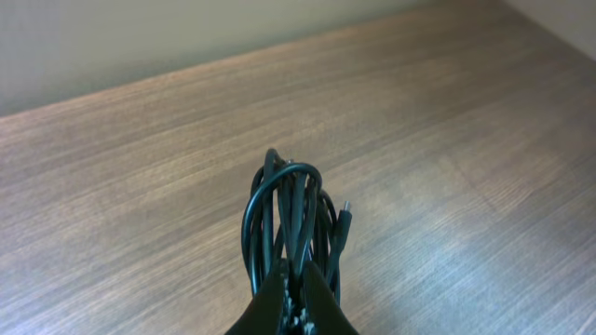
In this photo, of pixel (467, 304) and pixel (326, 113), the one closer to the camera is pixel (467, 304).
Along the camera's viewing axis, pixel (20, 300) is 24.8 cm out.
Pixel (39, 253) lies at roughly 26.9 cm from the camera.
Measured point to point, pixel (39, 253) and pixel (326, 113) are 34.3 cm apart.
